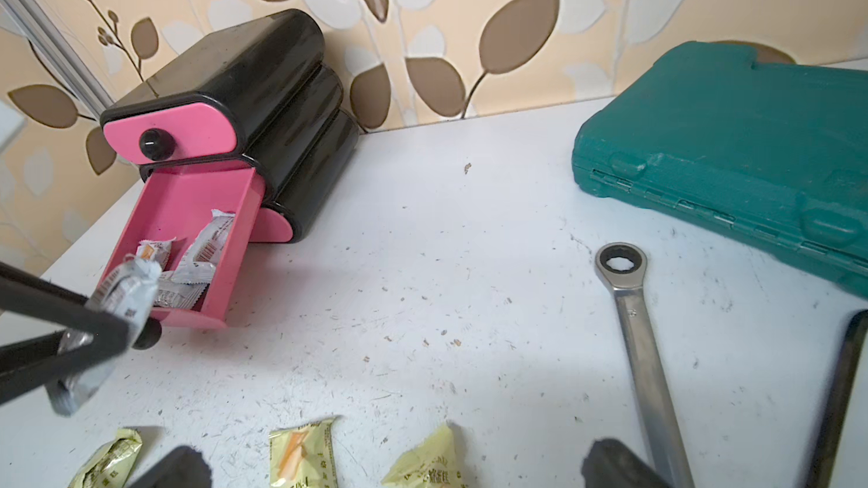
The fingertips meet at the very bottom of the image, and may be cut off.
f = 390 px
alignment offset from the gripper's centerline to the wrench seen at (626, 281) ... right: 18.1cm / down: 6.8cm
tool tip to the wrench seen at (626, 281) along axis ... 19.7cm
